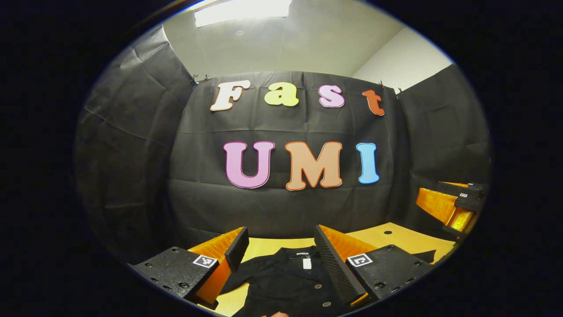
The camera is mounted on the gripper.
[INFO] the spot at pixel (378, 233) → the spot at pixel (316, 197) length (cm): 49
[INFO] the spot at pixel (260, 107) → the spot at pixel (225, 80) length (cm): 49
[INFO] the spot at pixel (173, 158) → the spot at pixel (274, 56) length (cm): 222
